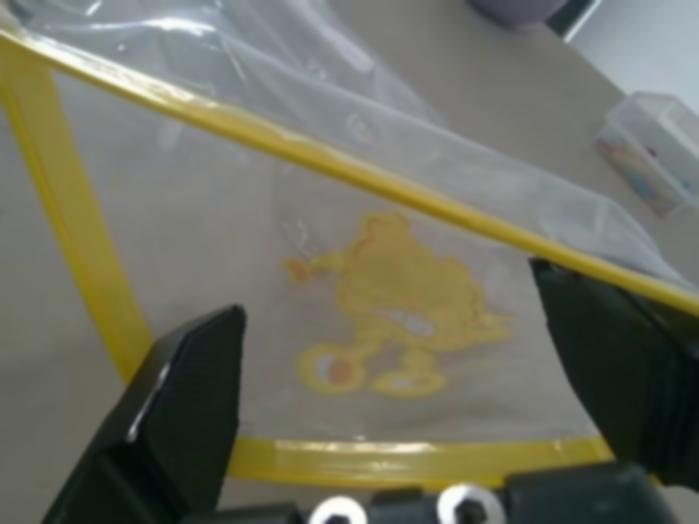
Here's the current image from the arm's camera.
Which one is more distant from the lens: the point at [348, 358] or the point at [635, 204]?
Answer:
the point at [635, 204]
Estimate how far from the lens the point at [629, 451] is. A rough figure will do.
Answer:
roughly 7 cm
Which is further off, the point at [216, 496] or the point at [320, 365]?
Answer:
the point at [320, 365]
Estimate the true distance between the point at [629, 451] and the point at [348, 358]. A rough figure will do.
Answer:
roughly 9 cm
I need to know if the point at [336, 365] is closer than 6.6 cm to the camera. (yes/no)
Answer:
no
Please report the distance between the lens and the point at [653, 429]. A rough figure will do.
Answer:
roughly 7 cm
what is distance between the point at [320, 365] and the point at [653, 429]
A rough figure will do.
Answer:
roughly 10 cm
